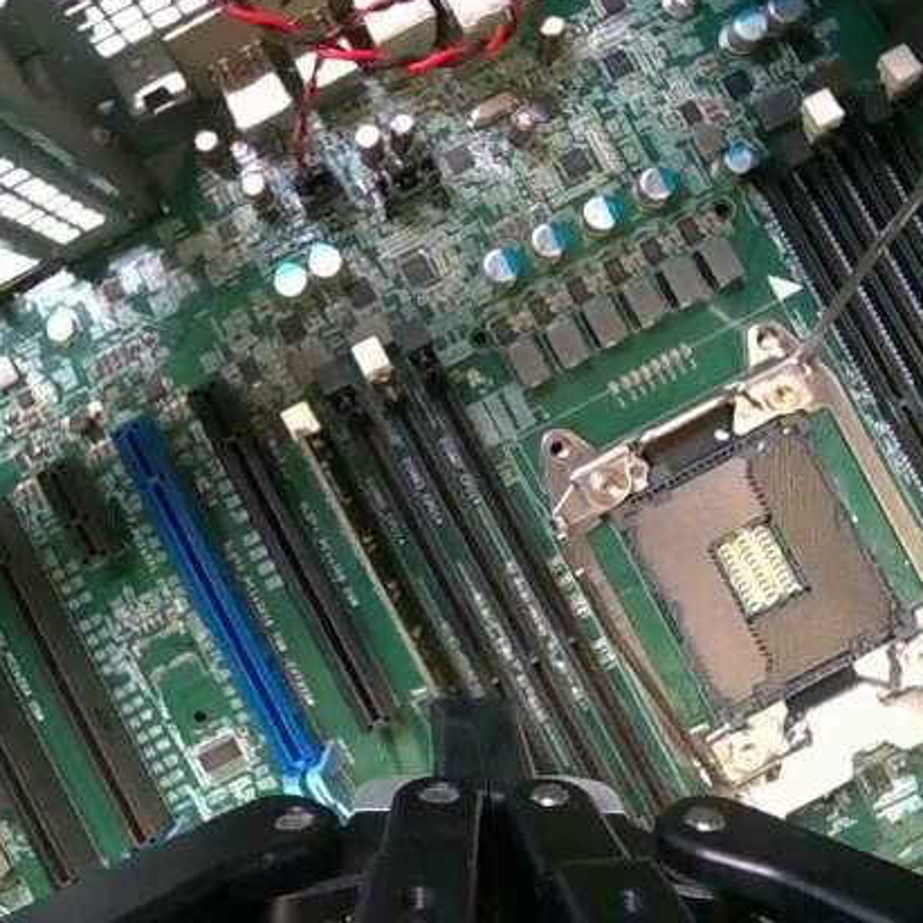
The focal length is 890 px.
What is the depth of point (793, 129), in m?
0.208
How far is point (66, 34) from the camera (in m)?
0.165
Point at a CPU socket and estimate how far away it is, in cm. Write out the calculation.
Pixel: (769, 569)
Opposite edges: (618, 653), (906, 500)
Apparent size = sqrt((906 - 618)^2 + (653 - 500)^2) = 326 px
Actual size ≈ 7.8 cm
Distance from the camera = focal length * actual size / apparent size = 890 * 7.8 / 326 = 21.3 cm
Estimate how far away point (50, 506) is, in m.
0.206
